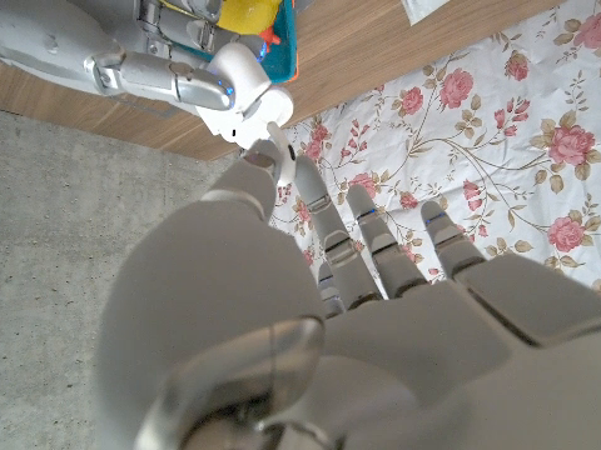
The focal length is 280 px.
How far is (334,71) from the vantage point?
0.571 metres

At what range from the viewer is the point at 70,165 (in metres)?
0.777

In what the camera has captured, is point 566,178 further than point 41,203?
No

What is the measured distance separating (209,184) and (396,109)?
0.707 meters

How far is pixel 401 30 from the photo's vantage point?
466 millimetres

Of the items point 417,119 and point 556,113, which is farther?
point 417,119

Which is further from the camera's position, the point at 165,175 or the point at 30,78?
the point at 165,175

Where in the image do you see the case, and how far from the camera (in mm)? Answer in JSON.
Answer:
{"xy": [243, 85], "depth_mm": 175}

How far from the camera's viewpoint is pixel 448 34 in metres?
0.470

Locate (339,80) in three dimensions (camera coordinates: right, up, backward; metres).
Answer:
(0.087, 0.284, -0.595)

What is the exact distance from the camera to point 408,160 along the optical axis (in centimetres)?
58.7

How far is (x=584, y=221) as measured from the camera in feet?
1.244

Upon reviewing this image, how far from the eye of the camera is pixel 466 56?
0.502m

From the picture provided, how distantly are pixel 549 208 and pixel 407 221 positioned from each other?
24.5 centimetres

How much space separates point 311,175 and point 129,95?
65.6 centimetres

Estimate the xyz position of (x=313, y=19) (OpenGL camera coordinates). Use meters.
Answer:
(0.023, 0.299, -0.446)

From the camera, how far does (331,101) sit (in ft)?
2.220

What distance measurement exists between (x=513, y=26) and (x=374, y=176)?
346 mm
